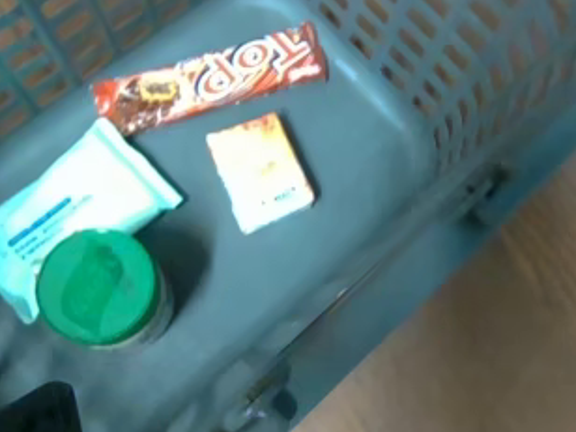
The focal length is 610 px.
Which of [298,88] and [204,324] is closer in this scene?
[204,324]

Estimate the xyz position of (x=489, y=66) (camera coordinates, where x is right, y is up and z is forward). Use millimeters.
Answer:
(128, 95, 376)

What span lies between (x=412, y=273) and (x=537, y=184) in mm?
55

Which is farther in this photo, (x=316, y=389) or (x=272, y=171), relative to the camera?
(x=272, y=171)

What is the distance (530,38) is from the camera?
1.099ft

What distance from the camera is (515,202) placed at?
20.4 centimetres

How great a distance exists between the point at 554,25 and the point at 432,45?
107 millimetres

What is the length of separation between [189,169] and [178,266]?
7.3cm

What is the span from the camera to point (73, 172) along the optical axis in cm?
43.5

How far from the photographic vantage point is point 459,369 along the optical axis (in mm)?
460

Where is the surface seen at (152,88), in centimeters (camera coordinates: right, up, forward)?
(-10.1, 9.6, 46.4)

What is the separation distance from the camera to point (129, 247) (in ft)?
1.171

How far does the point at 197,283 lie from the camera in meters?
0.434

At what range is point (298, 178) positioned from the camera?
43.3cm

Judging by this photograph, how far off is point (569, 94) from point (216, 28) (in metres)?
0.341

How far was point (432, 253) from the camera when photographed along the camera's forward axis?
0.657 feet

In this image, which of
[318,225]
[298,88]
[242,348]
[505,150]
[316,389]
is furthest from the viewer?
[298,88]

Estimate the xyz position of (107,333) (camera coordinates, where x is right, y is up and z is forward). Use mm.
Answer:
(-99, -65, 343)

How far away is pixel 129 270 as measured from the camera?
1.160ft

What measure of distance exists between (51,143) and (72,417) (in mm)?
394

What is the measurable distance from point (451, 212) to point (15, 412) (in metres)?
0.152

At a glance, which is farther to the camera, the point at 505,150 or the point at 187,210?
the point at 187,210

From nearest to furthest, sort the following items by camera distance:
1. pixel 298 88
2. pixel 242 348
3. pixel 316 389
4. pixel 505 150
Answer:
pixel 316 389 → pixel 505 150 → pixel 242 348 → pixel 298 88
